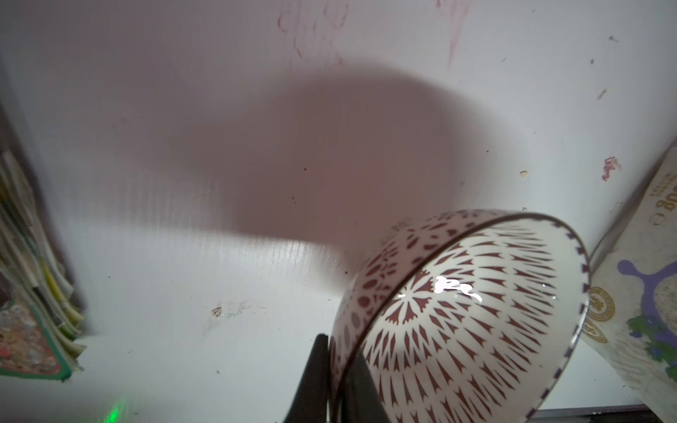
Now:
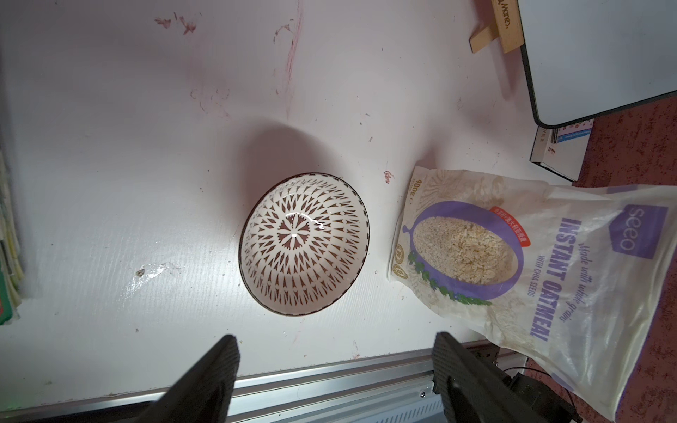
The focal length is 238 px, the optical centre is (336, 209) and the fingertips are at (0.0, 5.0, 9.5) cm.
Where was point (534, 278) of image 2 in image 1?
out of view
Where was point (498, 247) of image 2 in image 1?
out of view
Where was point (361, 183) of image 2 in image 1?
[553, 181]
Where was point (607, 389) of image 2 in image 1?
out of view
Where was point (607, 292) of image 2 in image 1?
out of view
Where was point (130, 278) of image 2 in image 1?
[206, 318]
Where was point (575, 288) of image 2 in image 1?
out of view
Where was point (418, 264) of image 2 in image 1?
[658, 343]
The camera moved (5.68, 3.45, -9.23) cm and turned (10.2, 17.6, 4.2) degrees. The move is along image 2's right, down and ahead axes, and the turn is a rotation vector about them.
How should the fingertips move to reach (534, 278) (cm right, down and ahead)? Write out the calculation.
Same point in image 1: out of view, so can't triangulate
Depth by eye ≈ 19.3 cm
Right of the camera ≈ 16.2 cm
Down from the camera ≈ 5.2 cm
Offset = (right, down, depth) − fingertips = (16.2, 5.2, 19.3) − (0.0, 5.0, 9.5) = (16.2, 0.2, 9.8) cm
Is that point where the fingertips would close? no
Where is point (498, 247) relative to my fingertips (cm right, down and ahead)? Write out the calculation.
Same point in image 1: out of view, so can't triangulate
Depth by eye ≈ 21.0 cm
Right of the camera ≈ 14.3 cm
Down from the camera ≈ 3.1 cm
Offset = (right, down, depth) − fingertips = (14.3, 3.1, 21.0) − (0.0, 5.0, 9.5) = (14.3, -1.9, 11.5) cm
Is that point where the fingertips would close? no
